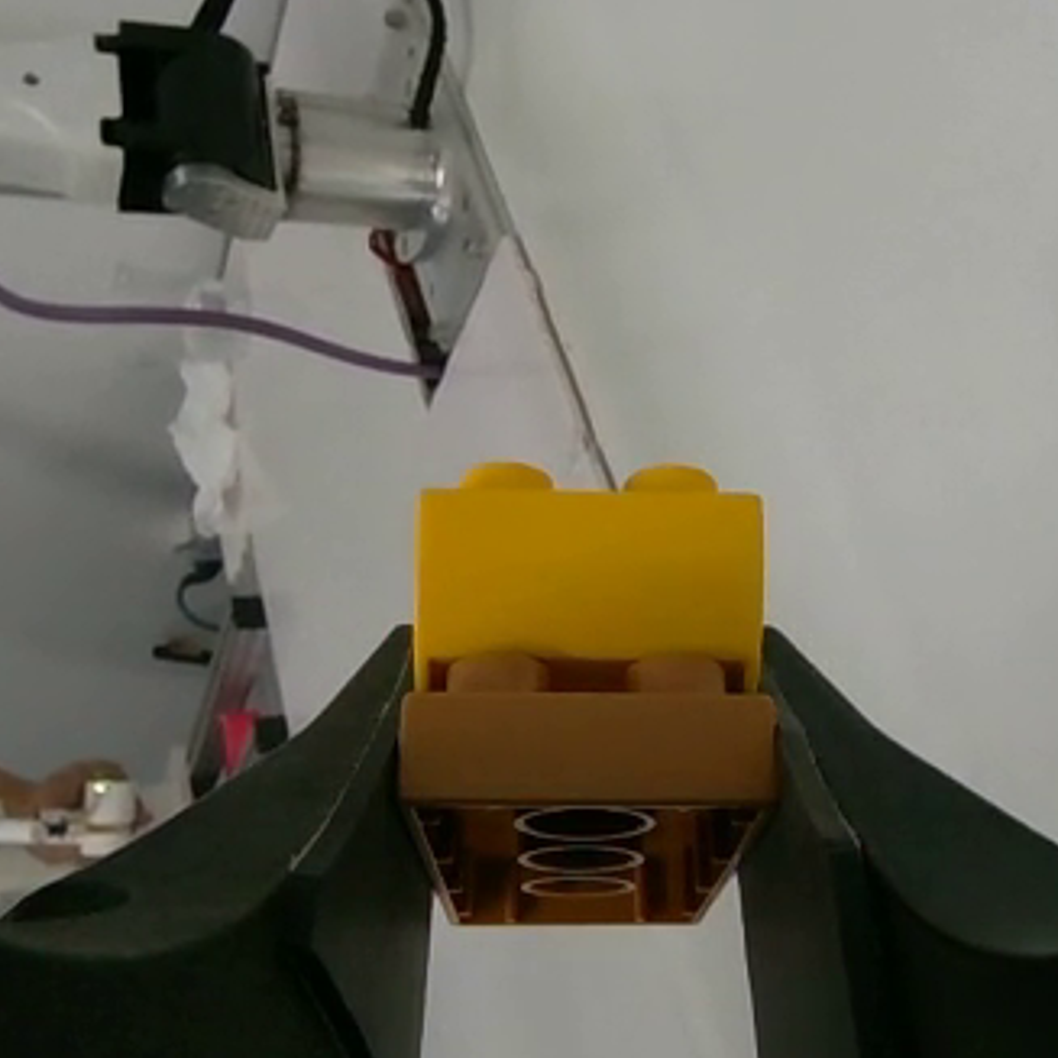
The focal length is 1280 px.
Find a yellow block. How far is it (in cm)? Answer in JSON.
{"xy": [590, 564], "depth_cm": 11.4}
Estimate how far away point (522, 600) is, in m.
0.11
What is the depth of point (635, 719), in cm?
10.6
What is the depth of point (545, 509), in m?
0.11
